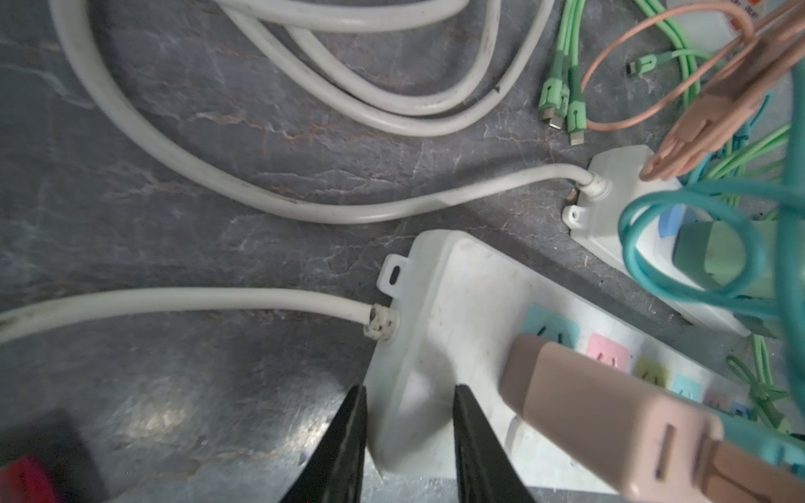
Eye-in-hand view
What's the approach distance from the fingertips to the long power strip at (468, 296)? Give it in centimetres.
1.7 centimetres along the approach axis.
Estimate the distance between the camera and the shorter power strip at (591, 217). Give it in centimetres.
Looks like 15.3 centimetres.
In the wrist-mounted camera's frame, is an up or a down shift needed to point at the shorter power strip at (591, 217)?
In the picture, up.
To line the tool tip up with the long power strip at (468, 296), do you move up or down in the image?
It's up.
Tell me which way, left or right, the TCP should go for the long power strip at (468, 296).
Right, judging by the image.
What lateral correction lines the TCP up with the shorter power strip at (591, 217)? Give it in centimetres.
From here, 10.1 centimetres to the right.
